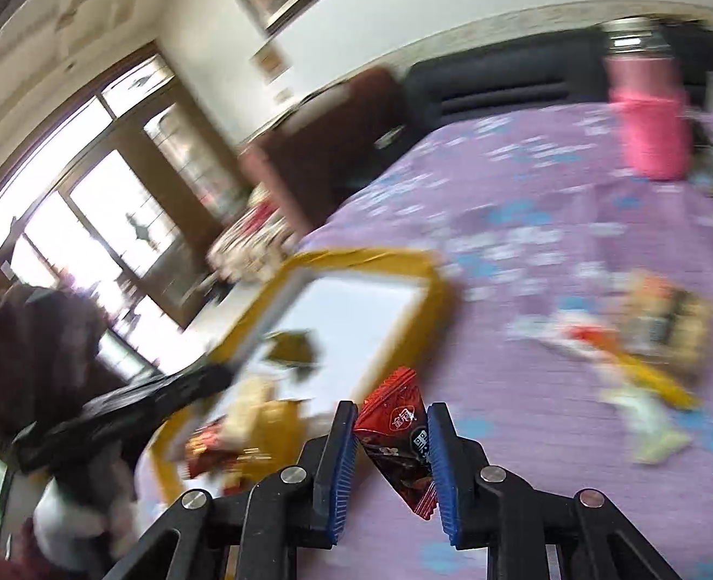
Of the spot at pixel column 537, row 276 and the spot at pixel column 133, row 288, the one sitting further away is the spot at pixel column 133, row 288.
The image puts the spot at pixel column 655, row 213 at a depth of 217 mm.
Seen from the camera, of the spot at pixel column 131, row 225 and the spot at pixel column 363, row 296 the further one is the spot at pixel column 131, row 225.
